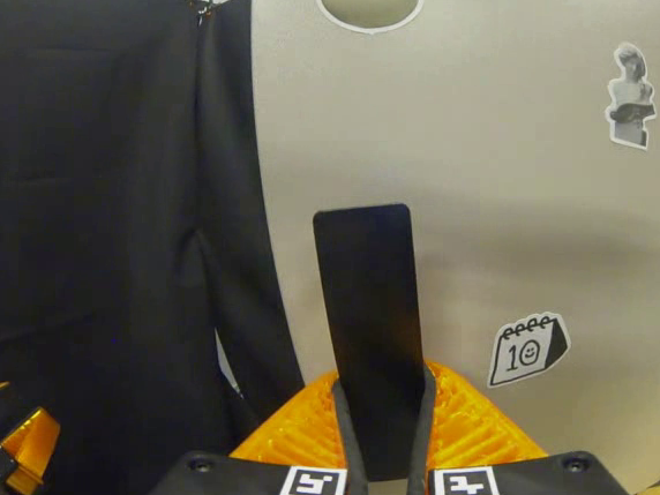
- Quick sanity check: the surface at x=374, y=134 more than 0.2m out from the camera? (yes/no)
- No.
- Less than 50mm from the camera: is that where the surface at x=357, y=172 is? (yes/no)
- No.
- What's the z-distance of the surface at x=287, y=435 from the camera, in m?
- About 0.095m.
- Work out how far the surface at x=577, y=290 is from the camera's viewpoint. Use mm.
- About 125mm.
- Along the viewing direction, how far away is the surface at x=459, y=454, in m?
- About 0.081m.
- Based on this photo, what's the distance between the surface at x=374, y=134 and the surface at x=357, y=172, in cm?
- About 1.7cm.
